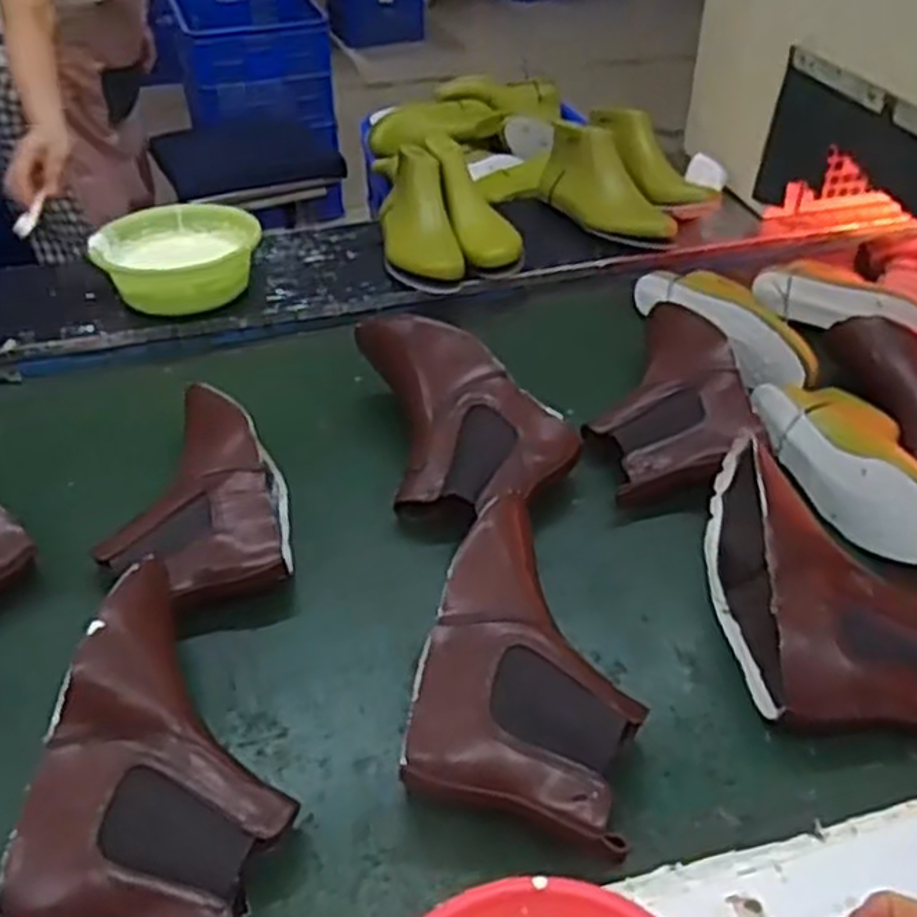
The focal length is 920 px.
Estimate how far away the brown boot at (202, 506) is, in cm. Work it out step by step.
Opposite edges: (220, 390), (116, 573)
Actual span ≈ 19.0 cm
Apparent span = sqrt((220 - 116)^2 + (573 - 390)^2) = 210 px
Distance = focal length * actual span / apparent span = 920 * 19.0 / 210 = 83.2 cm
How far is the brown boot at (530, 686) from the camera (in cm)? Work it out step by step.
Opposite edges: (519, 496), (421, 793)
Actual span ≈ 23.0 cm
Apparent span = sqrt((519 - 421)^2 + (793 - 496)^2) = 313 px
Distance = focal length * actual span / apparent span = 920 * 23.0 / 313 = 67.6 cm
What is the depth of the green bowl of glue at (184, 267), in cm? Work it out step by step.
Opposite edges: (86, 250), (262, 238)
Actual span ≈ 21.7 cm
Apparent span = sqrt((262 - 86)^2 + (250 - 238)^2) = 176 px
Distance = focal length * actual span / apparent span = 920 * 21.7 / 176 = 113.4 cm
